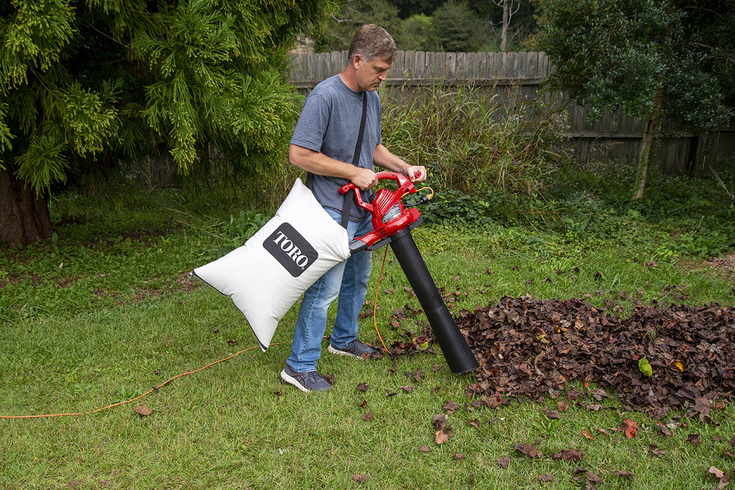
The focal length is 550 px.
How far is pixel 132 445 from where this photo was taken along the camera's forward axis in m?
2.73

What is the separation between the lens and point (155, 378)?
3.36 m

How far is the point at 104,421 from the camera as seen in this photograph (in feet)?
9.56

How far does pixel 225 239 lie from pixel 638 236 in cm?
433

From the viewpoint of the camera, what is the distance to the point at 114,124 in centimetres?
460

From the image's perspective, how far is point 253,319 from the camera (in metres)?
2.94

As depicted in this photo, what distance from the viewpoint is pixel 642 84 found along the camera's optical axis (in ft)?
19.4

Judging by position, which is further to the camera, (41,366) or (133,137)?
(133,137)

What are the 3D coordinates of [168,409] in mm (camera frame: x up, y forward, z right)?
(-905, 3043, -1095)

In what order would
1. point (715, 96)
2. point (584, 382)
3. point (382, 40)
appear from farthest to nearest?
point (715, 96)
point (584, 382)
point (382, 40)

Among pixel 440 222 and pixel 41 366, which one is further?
pixel 440 222

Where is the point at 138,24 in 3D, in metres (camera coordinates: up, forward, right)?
(1.81, 4.54, -1.87)

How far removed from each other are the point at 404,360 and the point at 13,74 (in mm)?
3319

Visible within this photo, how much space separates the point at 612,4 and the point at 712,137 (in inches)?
155

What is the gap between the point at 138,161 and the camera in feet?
19.5

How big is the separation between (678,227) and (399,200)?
4.51 meters

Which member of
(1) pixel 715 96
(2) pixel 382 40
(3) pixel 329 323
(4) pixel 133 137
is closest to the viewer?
(2) pixel 382 40

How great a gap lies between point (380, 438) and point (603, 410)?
47.9 inches

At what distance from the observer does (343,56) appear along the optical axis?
9109 millimetres

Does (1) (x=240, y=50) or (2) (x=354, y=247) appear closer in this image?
(2) (x=354, y=247)

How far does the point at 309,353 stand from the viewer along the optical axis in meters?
3.21

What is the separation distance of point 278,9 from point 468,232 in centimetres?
297

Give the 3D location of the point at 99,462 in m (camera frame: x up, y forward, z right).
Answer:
(-1.02, 2.60, -1.26)
